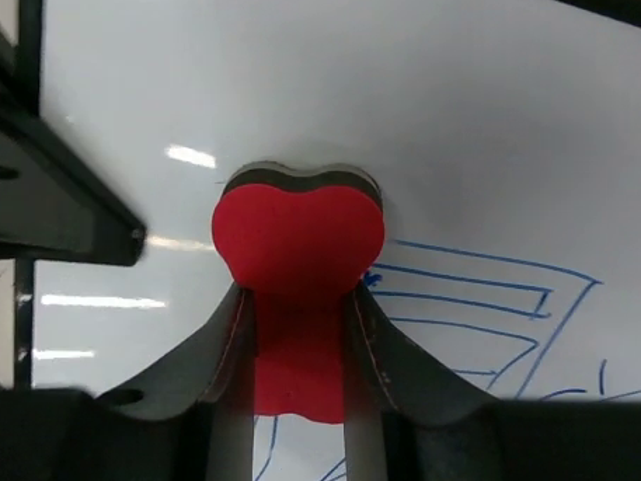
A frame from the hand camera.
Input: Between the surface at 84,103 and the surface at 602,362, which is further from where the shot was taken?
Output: surface at 602,362
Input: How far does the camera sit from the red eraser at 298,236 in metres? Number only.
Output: 0.129
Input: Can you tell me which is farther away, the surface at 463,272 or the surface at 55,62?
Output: surface at 463,272
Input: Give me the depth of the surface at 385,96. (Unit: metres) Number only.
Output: 0.129
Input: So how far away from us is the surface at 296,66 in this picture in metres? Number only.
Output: 0.125
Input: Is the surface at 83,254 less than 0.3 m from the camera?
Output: Yes.
